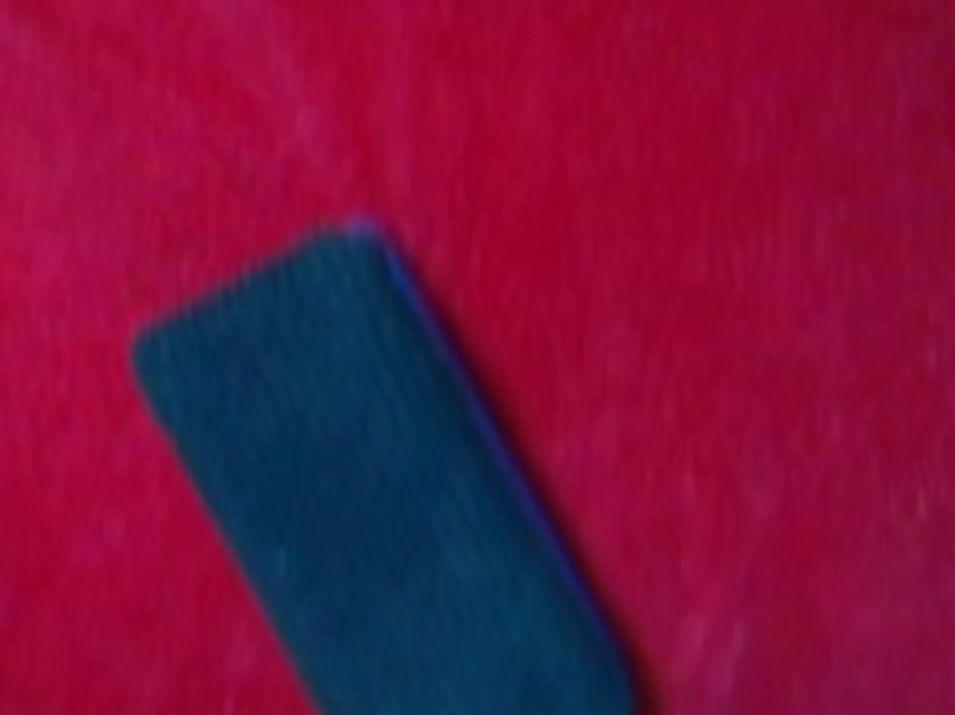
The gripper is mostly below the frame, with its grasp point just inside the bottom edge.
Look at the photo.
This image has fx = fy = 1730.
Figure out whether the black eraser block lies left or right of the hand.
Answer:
Right
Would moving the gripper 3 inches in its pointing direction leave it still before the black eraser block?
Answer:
Yes
